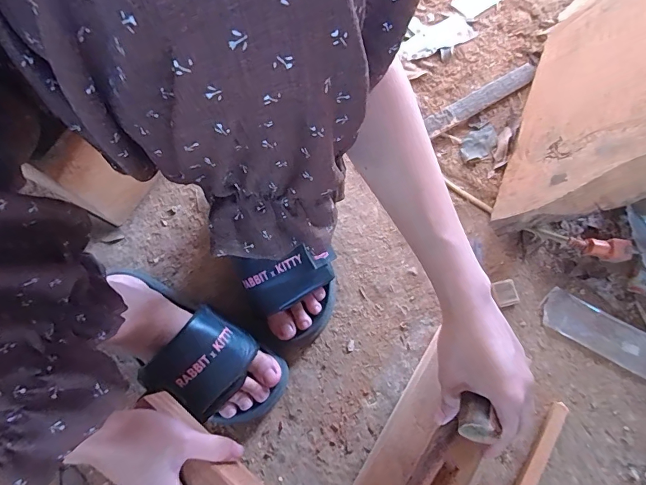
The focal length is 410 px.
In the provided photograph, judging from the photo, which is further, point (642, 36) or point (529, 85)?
point (529, 85)

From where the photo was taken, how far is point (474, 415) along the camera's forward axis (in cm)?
32.8

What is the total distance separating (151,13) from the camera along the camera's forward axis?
0.111 meters

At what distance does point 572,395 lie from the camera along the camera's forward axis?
483 mm

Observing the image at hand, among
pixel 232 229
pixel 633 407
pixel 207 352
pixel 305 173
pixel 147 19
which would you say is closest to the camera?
pixel 147 19

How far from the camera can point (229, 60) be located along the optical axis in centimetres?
12.4

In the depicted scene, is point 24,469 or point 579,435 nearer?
point 24,469

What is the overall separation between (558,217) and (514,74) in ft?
1.081

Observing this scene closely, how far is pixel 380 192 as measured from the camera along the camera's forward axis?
13.75 inches

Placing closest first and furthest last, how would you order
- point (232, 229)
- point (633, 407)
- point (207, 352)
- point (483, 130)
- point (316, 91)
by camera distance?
1. point (316, 91)
2. point (232, 229)
3. point (207, 352)
4. point (633, 407)
5. point (483, 130)

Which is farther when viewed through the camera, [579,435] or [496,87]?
[496,87]

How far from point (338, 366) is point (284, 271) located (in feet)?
0.472

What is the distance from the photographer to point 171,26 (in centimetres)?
11.2

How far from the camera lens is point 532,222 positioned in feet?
1.584

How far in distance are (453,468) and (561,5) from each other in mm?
807

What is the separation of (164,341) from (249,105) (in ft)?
1.108

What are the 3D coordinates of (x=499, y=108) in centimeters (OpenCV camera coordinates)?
(28.2, -21.3, 63.1)

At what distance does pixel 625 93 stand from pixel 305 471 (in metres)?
0.555

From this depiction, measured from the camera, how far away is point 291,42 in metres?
0.126

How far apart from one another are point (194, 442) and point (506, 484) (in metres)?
0.348

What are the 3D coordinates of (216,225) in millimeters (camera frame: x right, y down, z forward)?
(-64, -10, 254)

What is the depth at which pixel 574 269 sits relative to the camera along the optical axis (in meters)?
0.531

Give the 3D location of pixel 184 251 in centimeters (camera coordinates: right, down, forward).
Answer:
(-18.6, 1.2, 56.7)
